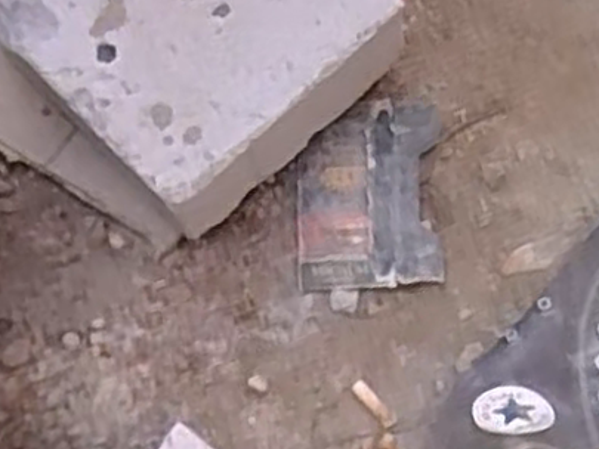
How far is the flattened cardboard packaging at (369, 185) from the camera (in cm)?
65.9
